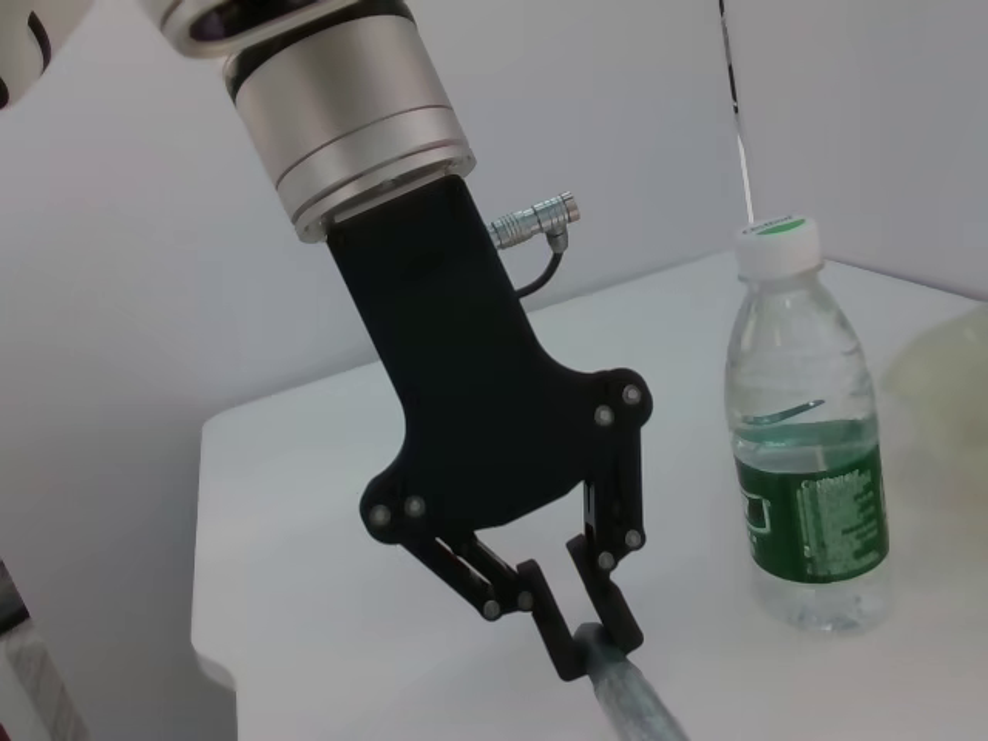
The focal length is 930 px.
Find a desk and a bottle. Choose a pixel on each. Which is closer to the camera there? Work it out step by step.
Desk: pixel (341, 527), depth ≈ 61.0 cm
Bottle: pixel (801, 465), depth ≈ 37.9 cm
Comparison: 37.9 < 61.0
Closer to the camera: bottle
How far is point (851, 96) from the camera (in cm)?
78.2
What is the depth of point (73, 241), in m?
0.82
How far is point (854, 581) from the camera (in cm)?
39.7
